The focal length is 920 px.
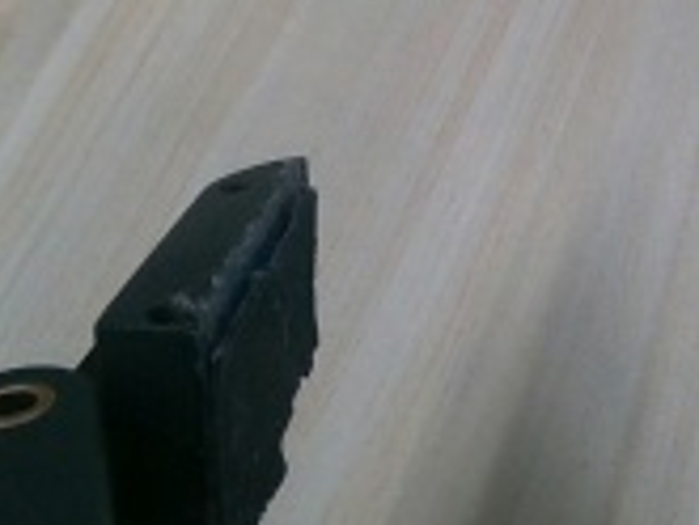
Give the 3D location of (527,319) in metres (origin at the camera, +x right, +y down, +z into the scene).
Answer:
(0.030, 0.009, 0.151)

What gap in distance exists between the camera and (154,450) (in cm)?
7.4

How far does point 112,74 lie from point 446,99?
6.1 cm

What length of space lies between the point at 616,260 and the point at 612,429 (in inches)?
1.14

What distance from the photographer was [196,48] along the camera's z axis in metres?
0.17

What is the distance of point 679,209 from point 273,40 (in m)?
0.08

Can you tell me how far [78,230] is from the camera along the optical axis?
0.16 metres

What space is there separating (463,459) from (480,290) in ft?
0.09

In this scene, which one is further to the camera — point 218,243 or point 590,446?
point 590,446

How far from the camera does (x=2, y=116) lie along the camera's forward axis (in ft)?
0.56

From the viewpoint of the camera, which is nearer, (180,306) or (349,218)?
(180,306)

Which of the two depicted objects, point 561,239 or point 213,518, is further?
point 561,239

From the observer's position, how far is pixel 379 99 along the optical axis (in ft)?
0.55

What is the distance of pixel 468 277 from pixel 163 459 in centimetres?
8.8

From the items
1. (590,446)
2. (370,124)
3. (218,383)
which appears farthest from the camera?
(370,124)

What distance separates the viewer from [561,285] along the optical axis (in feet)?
0.50

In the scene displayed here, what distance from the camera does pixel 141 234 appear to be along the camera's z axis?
0.16m

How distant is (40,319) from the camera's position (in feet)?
0.51

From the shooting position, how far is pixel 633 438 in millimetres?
143

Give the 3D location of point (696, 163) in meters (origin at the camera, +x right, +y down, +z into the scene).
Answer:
(0.063, -0.018, 0.160)

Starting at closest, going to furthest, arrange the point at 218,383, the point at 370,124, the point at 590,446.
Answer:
the point at 218,383 < the point at 590,446 < the point at 370,124

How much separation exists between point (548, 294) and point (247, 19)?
0.08m

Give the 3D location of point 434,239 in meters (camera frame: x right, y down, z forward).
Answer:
(0.015, -0.004, 0.158)
